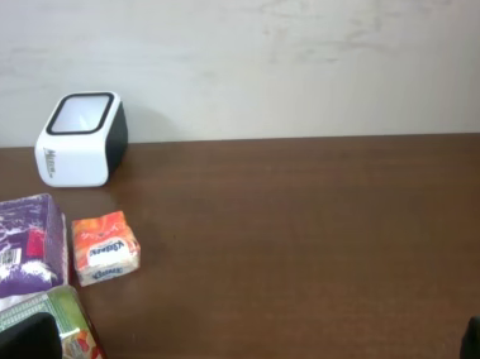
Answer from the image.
<question>To center the gripper on the orange pack seen at <105, 243>, go left or right?</question>
<answer>left</answer>
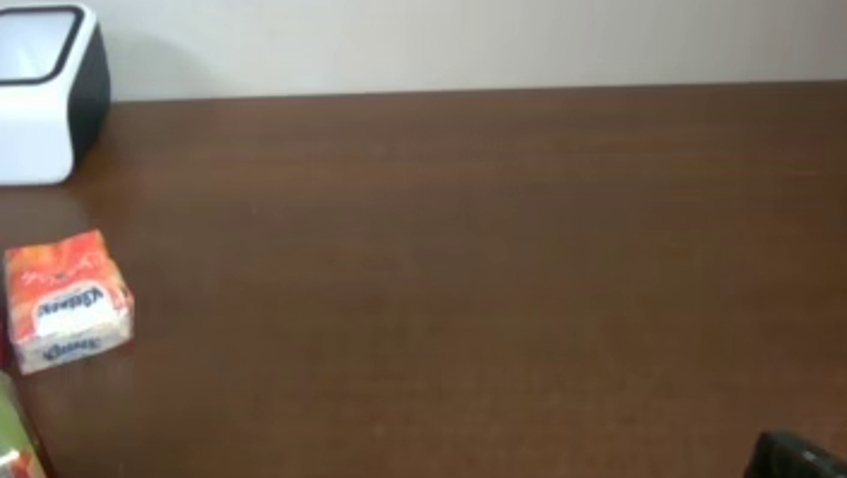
<question>To center the gripper on the orange pack seen at <68, 294>, go left or right?</question>
<answer>left</answer>
